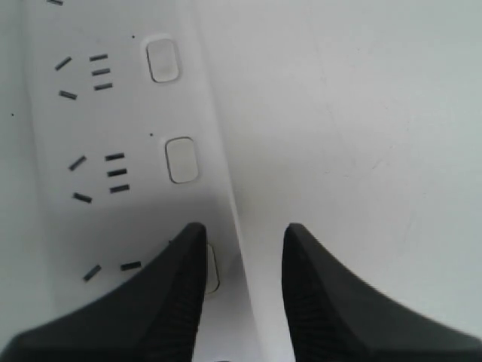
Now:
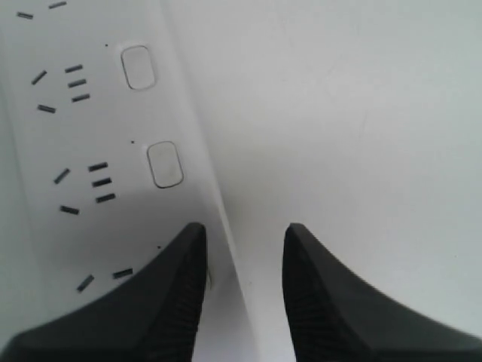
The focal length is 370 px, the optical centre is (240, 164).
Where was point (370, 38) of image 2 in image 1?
[424, 137]
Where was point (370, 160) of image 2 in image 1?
[418, 270]
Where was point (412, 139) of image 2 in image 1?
[465, 251]
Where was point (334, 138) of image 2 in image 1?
[381, 242]
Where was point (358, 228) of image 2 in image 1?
hidden
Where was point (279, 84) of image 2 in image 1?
[325, 179]
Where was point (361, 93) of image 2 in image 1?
[412, 196]
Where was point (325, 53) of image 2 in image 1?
[376, 150]
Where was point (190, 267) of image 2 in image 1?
on the gripper
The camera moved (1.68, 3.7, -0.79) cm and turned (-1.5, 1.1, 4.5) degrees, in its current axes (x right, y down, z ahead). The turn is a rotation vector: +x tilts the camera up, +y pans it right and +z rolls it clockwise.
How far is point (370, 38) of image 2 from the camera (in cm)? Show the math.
Match in image 1: (424, 137)
Lens distortion: small
With the camera's turn undone = (424, 137) rotated by (1.5, -1.1, -4.5) degrees = (413, 114)
Shift in y = 114 - 38 = 76 px
Pixels from centre = 114 - 164 = -50 px
Depth = (focal length * move down - pixels from centre * move ahead) / shift = (370 * 3.7 - (-50) * (-0.79)) / 76 = (1369 - 39.5) / 76 = 1329.5 / 76 = 17.5 cm
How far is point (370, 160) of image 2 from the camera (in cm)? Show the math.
Match in image 1: (418, 270)
Lens distortion: small
With the camera's turn undone = (418, 270) rotated by (1.5, -1.1, -4.5) degrees = (415, 245)
Shift in y = 245 - 160 = 85 px
Pixels from centre = 245 - 164 = 81 px
Depth = (focal length * move down - pixels from centre * move ahead) / shift = (370 * 3.7 - 81 * (-0.79)) / 85 = (1369 - (-63.99)) / 85 = 1432.99 / 85 = 16.9 cm
